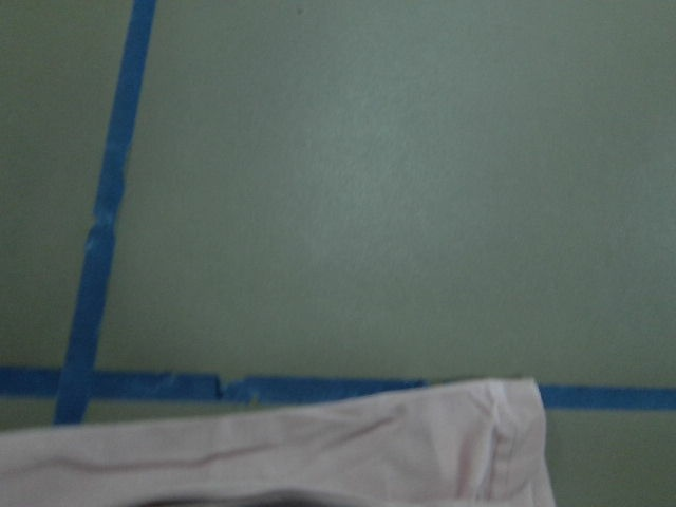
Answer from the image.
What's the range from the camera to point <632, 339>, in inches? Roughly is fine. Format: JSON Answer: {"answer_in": 9}
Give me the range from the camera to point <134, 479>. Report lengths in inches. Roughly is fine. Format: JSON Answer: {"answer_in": 6}
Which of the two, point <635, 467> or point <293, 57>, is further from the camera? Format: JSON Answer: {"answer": "point <293, 57>"}
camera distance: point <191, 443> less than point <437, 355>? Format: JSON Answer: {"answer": true}
